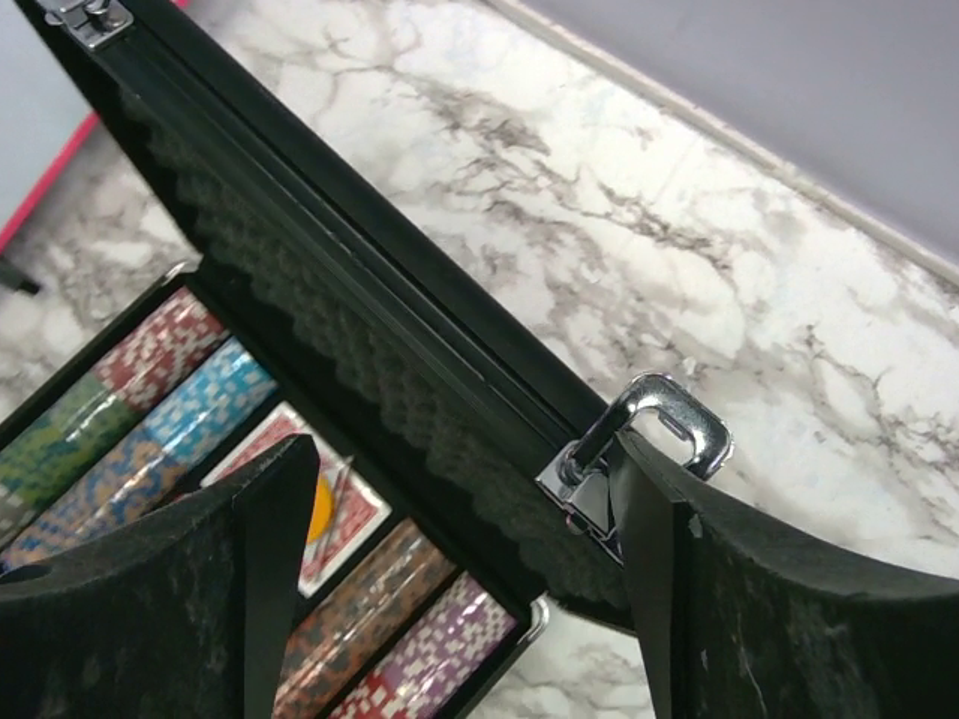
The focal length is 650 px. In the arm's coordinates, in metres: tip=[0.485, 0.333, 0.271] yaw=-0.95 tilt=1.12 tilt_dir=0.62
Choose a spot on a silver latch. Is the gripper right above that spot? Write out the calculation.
Silver latch: at (574, 475)
Going straight down, the gripper lands at: (477, 493)
Error right in the picture ≈ 0.025 m
Error up in the picture ≈ -0.006 m, after correcting for the viewing angle (in raw pixels, the point is above the landing spot)
Picture right, in the arm's axes = (cos(yaw), sin(yaw)) = (cos(-0.95), sin(-0.95)) = (0.582, -0.813)
Picture up, in the arm's axes = (-sin(yaw), cos(yaw)) = (0.813, 0.582)
Move = error right × picture right + error up × picture up = 0.025 × (0.582, -0.813) + (-0.006) × (0.813, 0.582) = (0.010, -0.024) m
Goal = tip + move = (0.485, 0.333) + (0.010, -0.024) = (0.495, 0.309) m
Length of the move = √(0.010² + (-0.024)²) = 0.026 m
Lined up (within 0.02 m)? 0.026 ≥ 0.02, so no
